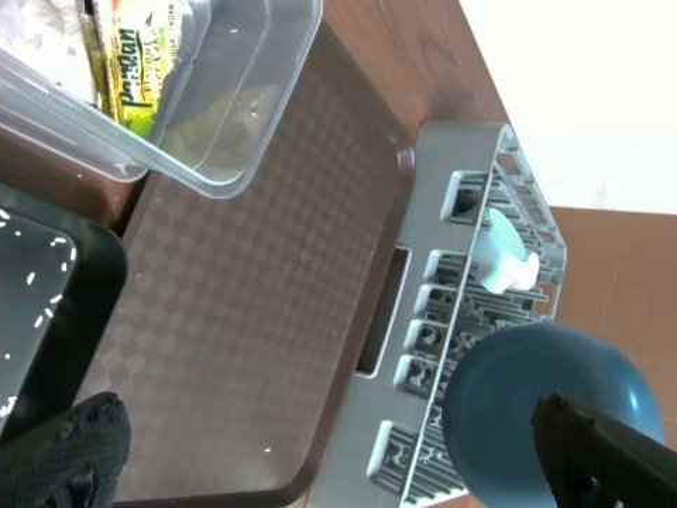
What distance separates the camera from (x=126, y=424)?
0.311 feet

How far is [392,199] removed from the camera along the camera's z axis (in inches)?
20.93

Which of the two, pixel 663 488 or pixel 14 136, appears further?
pixel 14 136

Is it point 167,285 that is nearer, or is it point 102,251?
point 102,251

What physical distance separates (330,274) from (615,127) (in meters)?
0.594

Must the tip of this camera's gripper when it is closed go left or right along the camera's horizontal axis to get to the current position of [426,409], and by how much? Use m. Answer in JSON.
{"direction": "right", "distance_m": 0.091}

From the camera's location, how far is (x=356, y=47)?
1.456 feet

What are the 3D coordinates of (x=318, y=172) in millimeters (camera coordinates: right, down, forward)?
(-19, -75, 422)

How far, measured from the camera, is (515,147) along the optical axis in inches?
21.66

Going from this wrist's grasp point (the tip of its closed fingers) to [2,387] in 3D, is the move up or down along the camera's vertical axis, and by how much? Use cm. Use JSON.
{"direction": "down", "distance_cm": 3.8}

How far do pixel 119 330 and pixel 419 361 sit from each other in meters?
0.302

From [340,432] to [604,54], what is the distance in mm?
594

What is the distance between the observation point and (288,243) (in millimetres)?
404

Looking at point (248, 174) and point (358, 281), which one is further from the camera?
point (358, 281)

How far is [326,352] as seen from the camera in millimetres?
472

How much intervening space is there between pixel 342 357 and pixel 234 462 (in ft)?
0.503

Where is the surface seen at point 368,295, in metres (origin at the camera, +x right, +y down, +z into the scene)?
(0.033, 0.046, 0.511)

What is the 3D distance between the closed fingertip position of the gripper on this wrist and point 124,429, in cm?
4.3

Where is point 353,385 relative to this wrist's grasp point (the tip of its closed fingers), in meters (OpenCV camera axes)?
(0.019, 0.110, 0.405)

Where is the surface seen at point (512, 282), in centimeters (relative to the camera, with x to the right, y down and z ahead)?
(23.0, 3.8, 61.0)

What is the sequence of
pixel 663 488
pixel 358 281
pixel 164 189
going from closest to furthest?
1. pixel 663 488
2. pixel 164 189
3. pixel 358 281

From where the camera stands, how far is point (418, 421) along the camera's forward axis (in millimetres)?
459

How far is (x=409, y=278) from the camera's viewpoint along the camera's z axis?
507 mm

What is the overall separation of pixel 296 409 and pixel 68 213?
29.6 cm

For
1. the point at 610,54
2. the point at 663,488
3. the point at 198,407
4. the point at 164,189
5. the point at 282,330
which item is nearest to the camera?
the point at 663,488

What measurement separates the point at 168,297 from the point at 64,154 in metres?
0.113

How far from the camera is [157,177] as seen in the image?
0.294m
